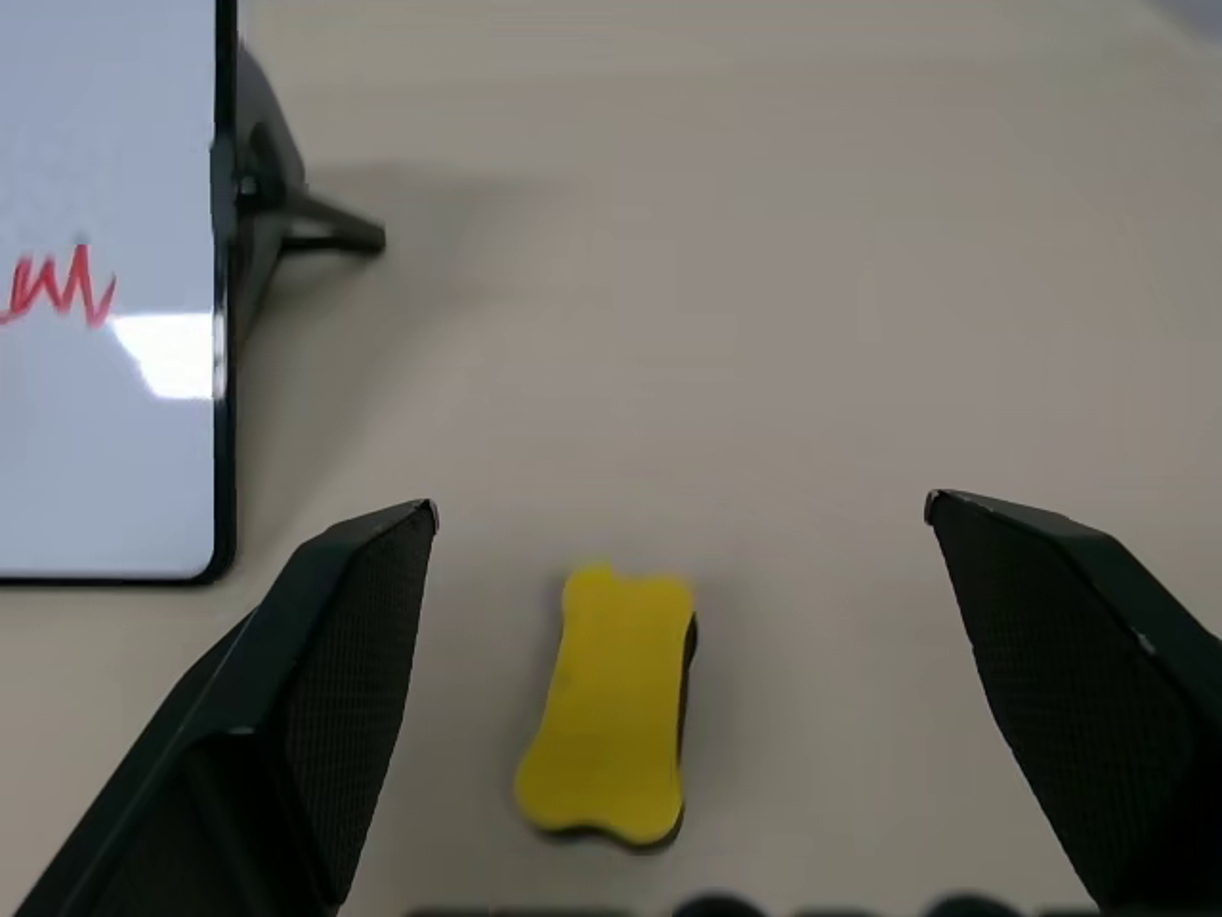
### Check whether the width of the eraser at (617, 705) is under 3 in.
Yes.

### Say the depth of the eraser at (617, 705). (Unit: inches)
I'd estimate 7.3 in.

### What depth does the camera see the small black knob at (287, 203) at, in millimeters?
Somewhere near 244 mm.

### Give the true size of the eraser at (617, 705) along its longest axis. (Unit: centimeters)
Looks like 6.3 cm.

